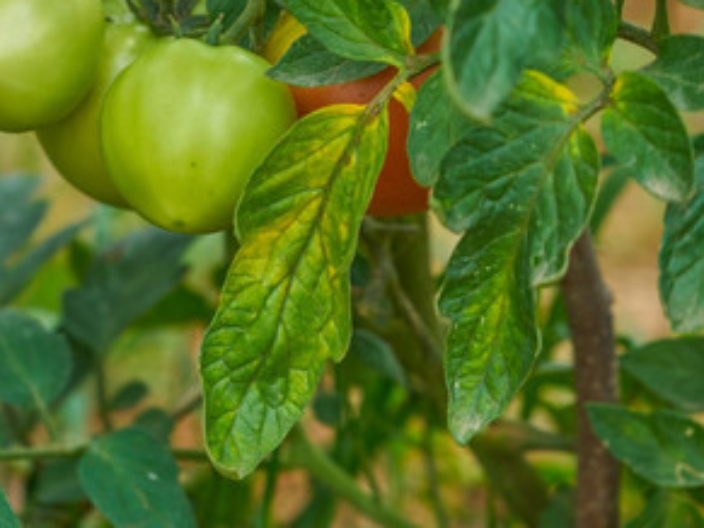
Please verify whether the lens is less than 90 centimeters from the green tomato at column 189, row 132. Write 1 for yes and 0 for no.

1

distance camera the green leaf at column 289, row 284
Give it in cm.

About 68.6 centimeters.

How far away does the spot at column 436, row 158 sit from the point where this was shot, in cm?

67.0 centimeters from the camera.

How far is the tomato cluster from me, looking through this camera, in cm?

Approximately 74.5 centimeters.

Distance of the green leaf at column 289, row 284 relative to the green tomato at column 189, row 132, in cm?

It comes to 6.3 centimeters.

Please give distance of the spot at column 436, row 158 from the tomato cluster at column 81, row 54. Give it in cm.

Around 13.9 centimeters, point to point.

